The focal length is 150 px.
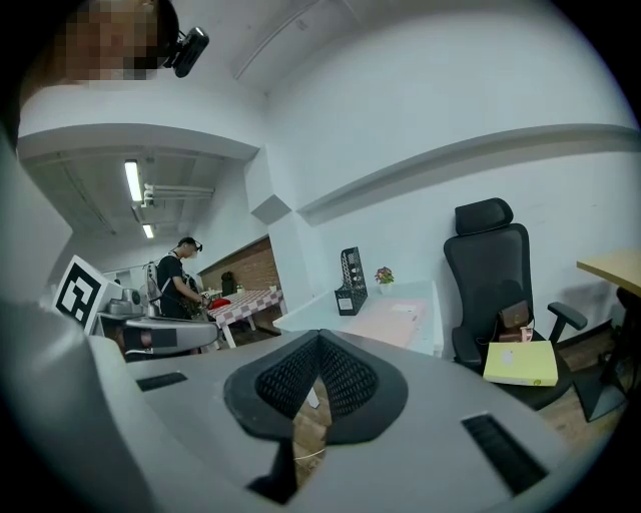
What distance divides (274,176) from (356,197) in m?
0.69

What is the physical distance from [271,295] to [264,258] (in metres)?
0.55

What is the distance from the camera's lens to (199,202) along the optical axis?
3.26 metres

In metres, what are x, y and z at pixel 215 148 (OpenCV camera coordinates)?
(-0.903, -0.927, 1.005)

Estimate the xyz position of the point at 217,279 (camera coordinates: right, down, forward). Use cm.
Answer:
(-256.8, 61.0, 338.7)

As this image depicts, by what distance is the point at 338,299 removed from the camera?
2.319 ft

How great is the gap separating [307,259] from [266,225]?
601 mm

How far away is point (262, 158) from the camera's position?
117.4cm

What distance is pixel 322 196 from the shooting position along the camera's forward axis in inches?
42.75

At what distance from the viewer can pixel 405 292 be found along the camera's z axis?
77.9 cm

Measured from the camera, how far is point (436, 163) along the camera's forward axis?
72.2 cm

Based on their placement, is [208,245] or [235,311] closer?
[235,311]

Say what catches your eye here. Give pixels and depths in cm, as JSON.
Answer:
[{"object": "folder", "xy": [394, 324], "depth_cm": 44.5}]

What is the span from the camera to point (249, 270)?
2.25 metres

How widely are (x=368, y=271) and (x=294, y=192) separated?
88.0cm

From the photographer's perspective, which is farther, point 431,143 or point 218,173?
point 218,173

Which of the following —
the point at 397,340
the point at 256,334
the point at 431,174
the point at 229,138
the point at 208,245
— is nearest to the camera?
the point at 397,340

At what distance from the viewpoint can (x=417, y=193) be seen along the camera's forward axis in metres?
0.83
